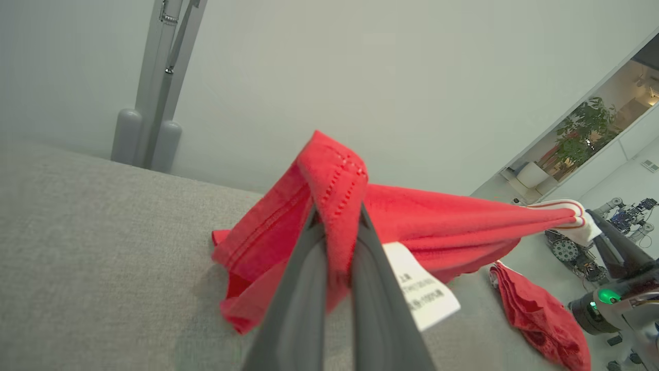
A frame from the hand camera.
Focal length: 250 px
<question>distance camera the spot at pixel (602, 139)
Measure in m.</question>
<answer>3.14 m, roughly.</answer>
<question>I'd like the distance from the camera to the spot at pixel (538, 162). Measure in m.</question>
<answer>That's 3.66 m.</answer>
<question>At what distance from the camera does the spot at pixel (534, 174) appear? Measure in m.</question>
<answer>The depth is 3.63 m.</answer>
<question>How far is the spot at pixel (579, 279) from the spot at pixel (538, 162)? Measure in m.</question>
<answer>Close to 2.17 m.</answer>
